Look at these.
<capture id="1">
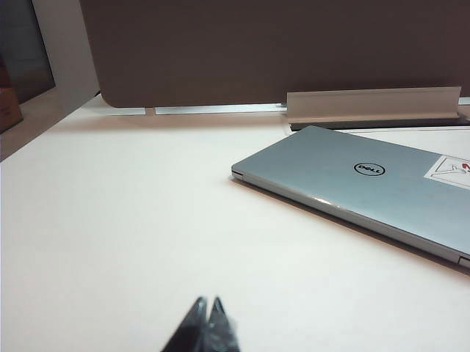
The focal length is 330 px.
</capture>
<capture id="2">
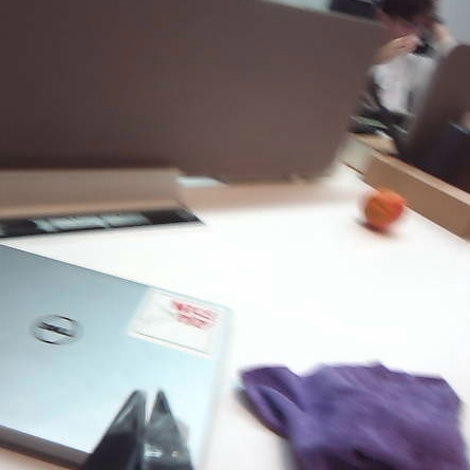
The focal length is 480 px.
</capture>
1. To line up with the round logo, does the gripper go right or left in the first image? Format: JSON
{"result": "right"}
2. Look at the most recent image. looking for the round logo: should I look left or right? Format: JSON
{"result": "left"}
